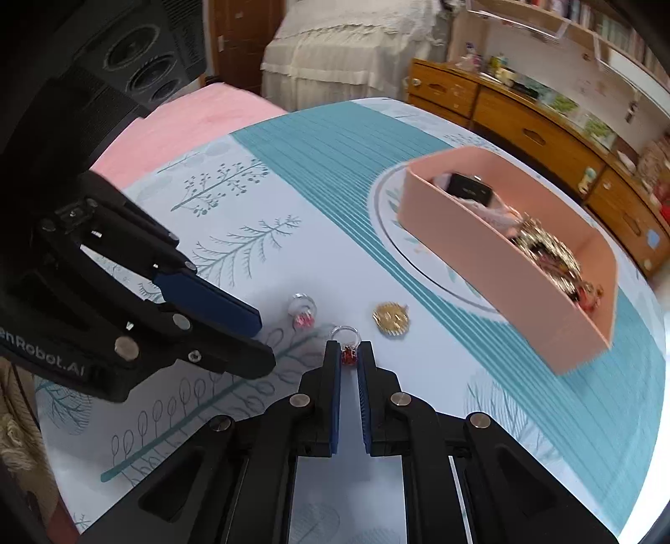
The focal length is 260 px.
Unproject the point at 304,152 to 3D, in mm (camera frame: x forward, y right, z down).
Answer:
(254, -47, -150)

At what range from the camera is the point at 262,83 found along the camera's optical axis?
66.74 inches

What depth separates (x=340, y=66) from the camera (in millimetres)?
935

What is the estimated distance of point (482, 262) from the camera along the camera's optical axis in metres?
0.143

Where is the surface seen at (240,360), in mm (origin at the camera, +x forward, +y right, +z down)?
(96, -43, 30)

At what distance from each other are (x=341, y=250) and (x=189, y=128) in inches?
37.08

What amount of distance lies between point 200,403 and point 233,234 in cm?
12.2

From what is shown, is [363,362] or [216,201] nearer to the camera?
[363,362]

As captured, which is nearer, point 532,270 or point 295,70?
point 532,270

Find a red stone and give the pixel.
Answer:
[346, 344]

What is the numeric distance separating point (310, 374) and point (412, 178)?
0.132 m

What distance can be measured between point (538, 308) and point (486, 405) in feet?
0.210

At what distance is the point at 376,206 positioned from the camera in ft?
0.660

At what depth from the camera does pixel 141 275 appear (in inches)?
3.70

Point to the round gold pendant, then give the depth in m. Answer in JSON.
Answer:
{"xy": [391, 318], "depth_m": 0.140}

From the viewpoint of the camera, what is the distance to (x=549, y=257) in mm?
162

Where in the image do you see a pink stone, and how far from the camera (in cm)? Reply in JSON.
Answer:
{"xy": [301, 311], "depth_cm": 14.5}

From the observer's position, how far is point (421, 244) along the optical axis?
180 mm

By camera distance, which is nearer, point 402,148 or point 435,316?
point 435,316

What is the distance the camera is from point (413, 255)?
17.3 cm
